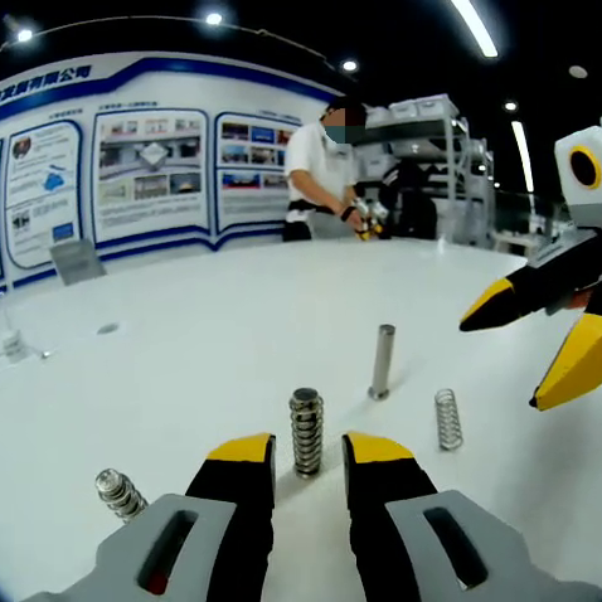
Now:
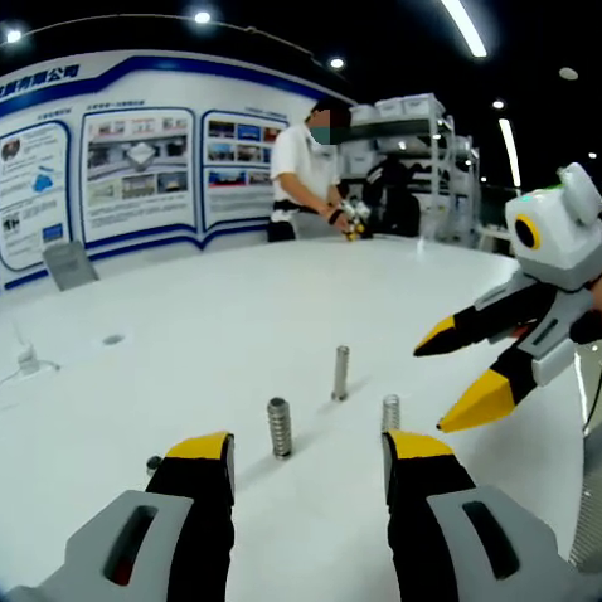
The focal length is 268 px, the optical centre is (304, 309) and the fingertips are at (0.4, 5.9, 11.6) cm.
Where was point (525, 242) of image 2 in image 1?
[584, 181]
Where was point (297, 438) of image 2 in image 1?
[328, 448]
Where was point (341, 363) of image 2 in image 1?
[385, 347]
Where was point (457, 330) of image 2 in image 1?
[513, 293]
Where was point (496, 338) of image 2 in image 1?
[554, 307]
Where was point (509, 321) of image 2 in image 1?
[566, 287]
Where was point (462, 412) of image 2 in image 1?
[562, 378]
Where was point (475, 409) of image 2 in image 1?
[579, 371]
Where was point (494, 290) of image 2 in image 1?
[549, 246]
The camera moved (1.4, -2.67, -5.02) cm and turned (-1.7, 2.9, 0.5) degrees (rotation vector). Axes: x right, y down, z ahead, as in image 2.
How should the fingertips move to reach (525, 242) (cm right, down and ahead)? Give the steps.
Same point in image 1: (584, 181)
Lens distortion: too large to triangulate
Depth by eye ≈ 13.8 cm
Right of the camera ≈ 15.8 cm
Down from the camera ≈ -4.8 cm
From the fingertips = (right, down, depth) - fingertips = (15.8, -4.8, 13.8) - (0.4, 5.9, 11.6) = (15.4, -10.7, 2.2) cm
Is that point where the fingertips would close? no
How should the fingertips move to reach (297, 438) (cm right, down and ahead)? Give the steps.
Same point in image 1: (328, 448)
Lens distortion: too large to triangulate
Depth by eye ≈ 21.0 cm
Right of the camera ≈ -0.6 cm
Down from the camera ≈ 11.1 cm
From the fingertips = (right, down, depth) - fingertips = (-0.6, 11.1, 21.0) - (0.4, 5.9, 11.6) = (-1.0, 5.2, 9.4) cm
Is that point where the fingertips would close? no
